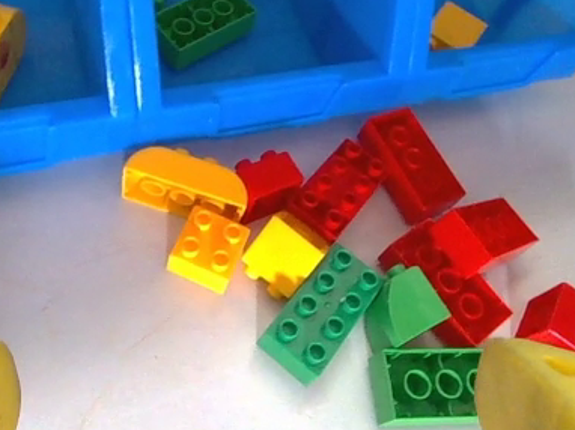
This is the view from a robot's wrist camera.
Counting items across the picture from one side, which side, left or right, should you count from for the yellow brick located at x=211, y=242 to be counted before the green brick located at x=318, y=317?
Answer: left
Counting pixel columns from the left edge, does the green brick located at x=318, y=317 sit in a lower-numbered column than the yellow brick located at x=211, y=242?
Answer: no
